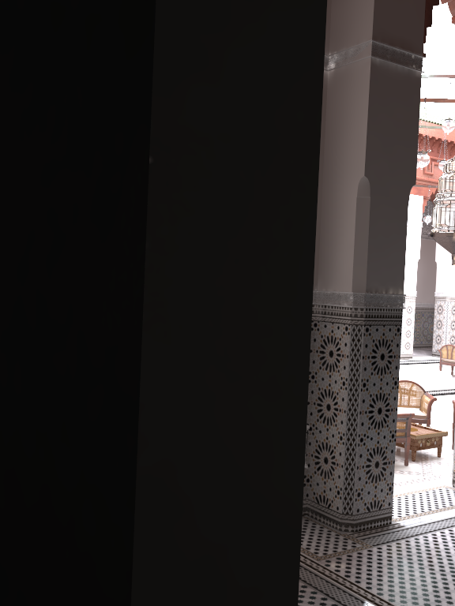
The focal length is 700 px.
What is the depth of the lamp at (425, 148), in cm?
359.7
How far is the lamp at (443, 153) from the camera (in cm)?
575.8
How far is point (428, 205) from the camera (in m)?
6.56
